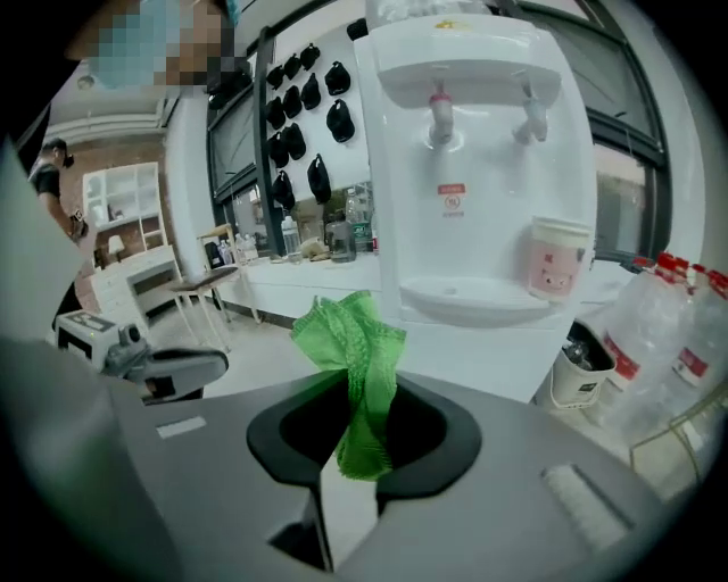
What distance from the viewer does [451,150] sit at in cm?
17.0

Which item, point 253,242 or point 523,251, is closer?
point 523,251

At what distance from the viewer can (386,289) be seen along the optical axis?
246 millimetres

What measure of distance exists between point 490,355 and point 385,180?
0.944ft

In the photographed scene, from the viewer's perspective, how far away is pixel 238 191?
1168mm

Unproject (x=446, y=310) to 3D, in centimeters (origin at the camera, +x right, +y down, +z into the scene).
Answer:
(10.4, 3.0, 21.2)

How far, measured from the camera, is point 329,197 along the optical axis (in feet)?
3.015

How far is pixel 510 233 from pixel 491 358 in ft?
0.603

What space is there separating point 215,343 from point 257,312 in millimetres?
347

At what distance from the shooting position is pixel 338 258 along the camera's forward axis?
29.46 inches

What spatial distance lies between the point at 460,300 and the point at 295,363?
760 mm

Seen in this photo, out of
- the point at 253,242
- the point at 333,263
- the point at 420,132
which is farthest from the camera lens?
the point at 253,242

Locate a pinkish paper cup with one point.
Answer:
(554,260)

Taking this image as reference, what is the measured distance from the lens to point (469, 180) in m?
0.176

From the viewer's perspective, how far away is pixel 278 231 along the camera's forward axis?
1.088 m

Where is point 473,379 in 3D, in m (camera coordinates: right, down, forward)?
(0.180, 0.154, 0.243)

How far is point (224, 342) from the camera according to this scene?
794 mm

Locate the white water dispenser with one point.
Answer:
(478, 172)
